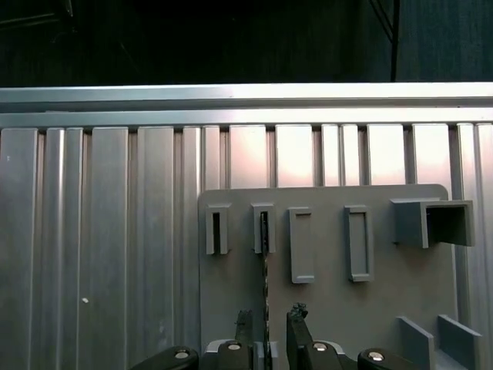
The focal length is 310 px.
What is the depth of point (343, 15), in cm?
112.3
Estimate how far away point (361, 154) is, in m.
0.267
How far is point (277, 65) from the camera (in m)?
1.103
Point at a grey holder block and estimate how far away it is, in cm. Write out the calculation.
Location: (358, 225)
Endpoints: (357, 206), (360, 282)
Size in the image = √((360 − 357)² + (282 − 206)²) = 76 px
True size ≈ 5.9 cm
Distance from the camera = focal length × true size ÷ size in the image = 310 × 5.9 ÷ 76 = 24.1 cm
